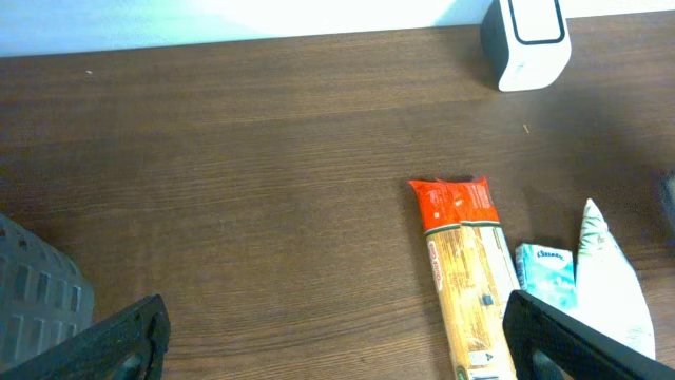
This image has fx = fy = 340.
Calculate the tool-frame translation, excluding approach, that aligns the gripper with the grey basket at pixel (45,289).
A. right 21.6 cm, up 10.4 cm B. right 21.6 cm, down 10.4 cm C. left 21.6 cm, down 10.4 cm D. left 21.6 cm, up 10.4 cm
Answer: C. left 21.6 cm, down 10.4 cm
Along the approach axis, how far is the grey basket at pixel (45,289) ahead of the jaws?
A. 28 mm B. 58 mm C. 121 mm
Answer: C. 121 mm
